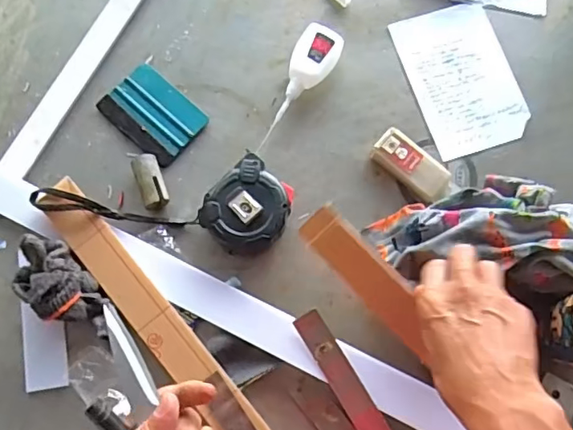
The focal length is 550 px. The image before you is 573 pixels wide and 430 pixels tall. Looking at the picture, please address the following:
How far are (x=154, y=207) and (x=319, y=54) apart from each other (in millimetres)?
229

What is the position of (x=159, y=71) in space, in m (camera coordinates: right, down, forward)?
(-0.134, -0.151, 0.584)

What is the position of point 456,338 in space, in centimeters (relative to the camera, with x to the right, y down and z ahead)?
(11.7, 8.5, 38.2)

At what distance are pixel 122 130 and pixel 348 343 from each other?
31.3 centimetres

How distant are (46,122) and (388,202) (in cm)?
36.2

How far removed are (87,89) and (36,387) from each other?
0.299 meters

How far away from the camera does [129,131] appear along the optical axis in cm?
56.9

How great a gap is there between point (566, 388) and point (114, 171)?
0.487m

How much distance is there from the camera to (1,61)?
0.589 m

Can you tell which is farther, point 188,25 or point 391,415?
point 188,25

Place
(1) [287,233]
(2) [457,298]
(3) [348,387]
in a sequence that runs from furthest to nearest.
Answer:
(1) [287,233] → (3) [348,387] → (2) [457,298]

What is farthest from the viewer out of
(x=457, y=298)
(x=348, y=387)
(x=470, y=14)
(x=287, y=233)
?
(x=470, y=14)

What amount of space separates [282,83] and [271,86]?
0.039 feet

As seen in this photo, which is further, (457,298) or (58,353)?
(58,353)

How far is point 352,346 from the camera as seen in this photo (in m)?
0.529

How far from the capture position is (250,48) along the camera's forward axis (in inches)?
23.67

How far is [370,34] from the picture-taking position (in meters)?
0.603

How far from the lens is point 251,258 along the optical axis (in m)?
0.548

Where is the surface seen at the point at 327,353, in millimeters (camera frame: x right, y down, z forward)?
(38, 126, 505)

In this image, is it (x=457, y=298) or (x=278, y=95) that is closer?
(x=457, y=298)

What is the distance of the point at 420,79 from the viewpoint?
0.594 meters

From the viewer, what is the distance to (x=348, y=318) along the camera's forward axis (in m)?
0.534

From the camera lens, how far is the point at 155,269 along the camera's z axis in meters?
0.524
